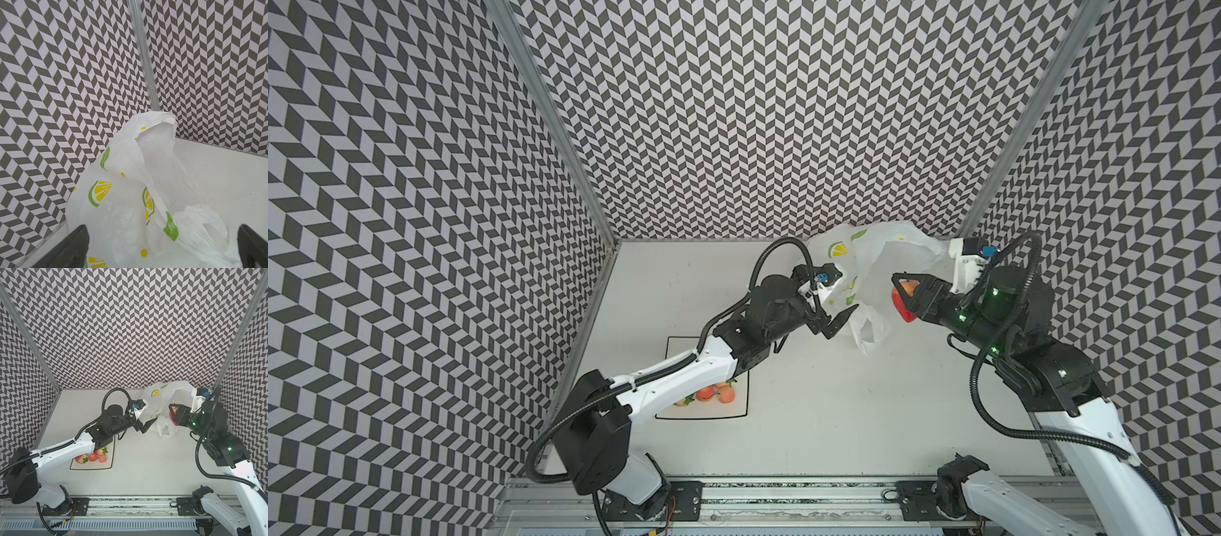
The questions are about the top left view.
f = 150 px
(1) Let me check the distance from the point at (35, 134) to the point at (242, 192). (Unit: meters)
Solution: My estimate is 0.572 meters.
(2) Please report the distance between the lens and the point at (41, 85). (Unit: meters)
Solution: The camera is 0.422 meters from the point at (41, 85).
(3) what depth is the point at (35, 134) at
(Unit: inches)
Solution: Close to 16.8 inches.
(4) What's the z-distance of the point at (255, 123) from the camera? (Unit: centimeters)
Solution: Depth: 46.7 centimeters.
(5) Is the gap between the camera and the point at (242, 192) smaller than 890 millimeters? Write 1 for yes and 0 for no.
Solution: 1
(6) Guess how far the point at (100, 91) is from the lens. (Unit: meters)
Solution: The depth is 0.535 meters.
